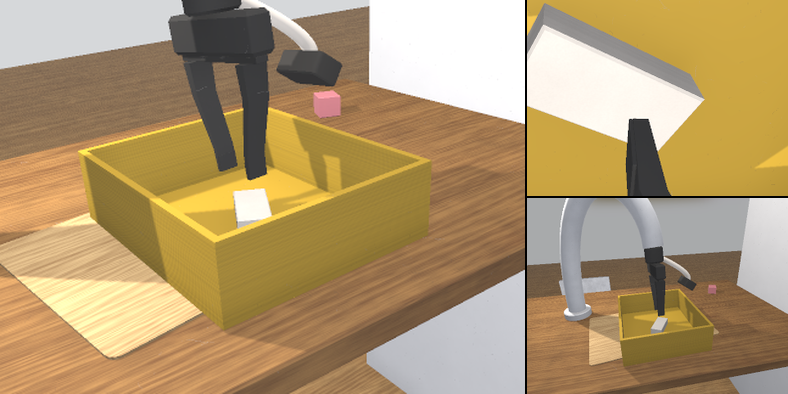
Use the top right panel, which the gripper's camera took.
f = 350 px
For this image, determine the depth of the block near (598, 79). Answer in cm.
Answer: 12.0
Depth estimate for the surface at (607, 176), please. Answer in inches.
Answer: 7.1
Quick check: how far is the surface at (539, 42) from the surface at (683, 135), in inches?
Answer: 3.6
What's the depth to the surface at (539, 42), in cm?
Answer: 10.5
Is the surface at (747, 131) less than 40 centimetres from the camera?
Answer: Yes
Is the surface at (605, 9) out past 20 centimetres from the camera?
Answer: No
